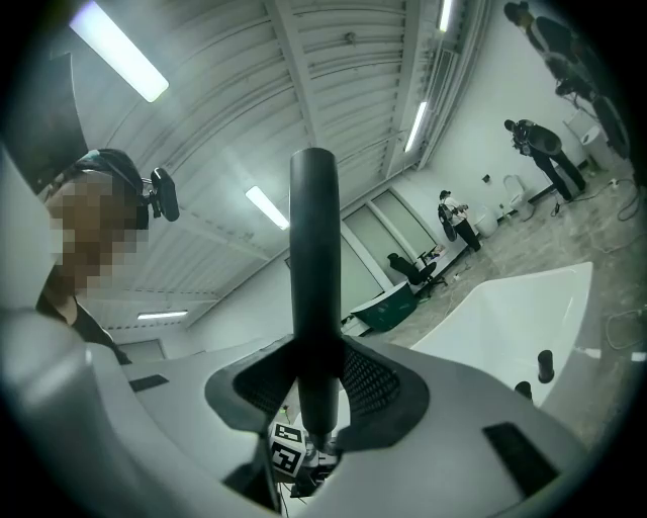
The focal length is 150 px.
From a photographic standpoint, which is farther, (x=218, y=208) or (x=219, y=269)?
(x=219, y=269)

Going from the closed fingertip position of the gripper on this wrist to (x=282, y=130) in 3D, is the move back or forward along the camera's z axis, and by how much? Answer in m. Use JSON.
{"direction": "forward", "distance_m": 1.240}

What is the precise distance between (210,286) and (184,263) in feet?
4.039

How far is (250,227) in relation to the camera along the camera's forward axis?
237.6 cm

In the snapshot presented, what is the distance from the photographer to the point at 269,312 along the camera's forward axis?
3.334 m

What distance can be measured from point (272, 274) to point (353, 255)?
192.5 cm

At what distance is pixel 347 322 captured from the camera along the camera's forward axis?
10.112ft

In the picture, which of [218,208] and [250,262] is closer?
[218,208]

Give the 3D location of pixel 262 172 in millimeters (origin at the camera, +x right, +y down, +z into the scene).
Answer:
(-745, -1114, 1684)

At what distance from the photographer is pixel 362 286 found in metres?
3.233

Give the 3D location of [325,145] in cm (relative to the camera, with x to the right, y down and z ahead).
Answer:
(4.1, -149.3, 168.2)

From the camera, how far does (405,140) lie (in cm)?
226.5

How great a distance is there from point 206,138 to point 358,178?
2.813 metres

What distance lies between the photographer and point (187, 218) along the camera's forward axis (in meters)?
1.391

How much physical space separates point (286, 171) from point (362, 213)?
2180 mm

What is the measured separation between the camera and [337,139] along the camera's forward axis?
184.9cm

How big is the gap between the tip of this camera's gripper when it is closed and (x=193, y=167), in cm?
186.8

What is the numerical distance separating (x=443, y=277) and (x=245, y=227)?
146.62 inches

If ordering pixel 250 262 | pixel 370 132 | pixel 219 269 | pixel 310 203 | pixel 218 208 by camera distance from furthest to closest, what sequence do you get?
1. pixel 250 262
2. pixel 219 269
3. pixel 370 132
4. pixel 218 208
5. pixel 310 203

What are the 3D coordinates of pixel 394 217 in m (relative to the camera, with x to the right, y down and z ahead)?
(1.745, -1.064, 3.374)

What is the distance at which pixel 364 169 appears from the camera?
2824 mm

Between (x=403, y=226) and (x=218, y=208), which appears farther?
(x=403, y=226)

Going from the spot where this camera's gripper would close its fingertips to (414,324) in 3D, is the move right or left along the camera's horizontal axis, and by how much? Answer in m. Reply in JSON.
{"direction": "right", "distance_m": 1.383}

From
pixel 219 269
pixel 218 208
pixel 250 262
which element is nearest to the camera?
pixel 218 208

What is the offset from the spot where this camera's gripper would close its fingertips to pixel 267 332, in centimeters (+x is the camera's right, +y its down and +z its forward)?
(-125.3, 159.0, 313.9)

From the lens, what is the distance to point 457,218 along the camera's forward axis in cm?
240.1

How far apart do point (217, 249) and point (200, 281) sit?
101.4 cm
